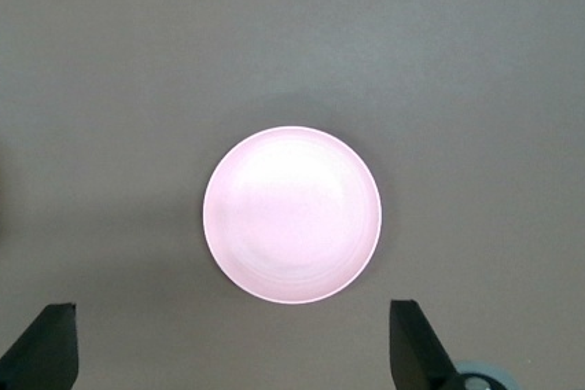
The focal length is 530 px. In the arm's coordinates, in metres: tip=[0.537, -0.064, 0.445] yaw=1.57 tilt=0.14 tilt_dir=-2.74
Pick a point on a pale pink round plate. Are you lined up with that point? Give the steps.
Pale pink round plate: at (293, 214)
Where the gripper would land: (277, 174)
Gap right in the image: about 0.017 m
Gap up in the image: about -0.047 m
Image right, in the arm's axes = (cos(yaw), sin(yaw)) = (cos(1.57), sin(1.57)) = (0.001, 1.000)
Image up, in the arm's axes = (-sin(yaw), cos(yaw)) = (-1.000, 0.001)
Move = gap right * image right + gap up * image up = 0.017 * (0.001, 1.000) + (-0.047) * (-1.000, 0.001) = (0.047, 0.017) m
Target = tip + move = (0.537, -0.064) + (0.047, 0.017) = (0.584, -0.047) m
Distance to move = sqrt(0.047^2 + 0.017^2) = 0.050 m
Lined up (within 0.02 m)? 0.050 >= 0.02, so no
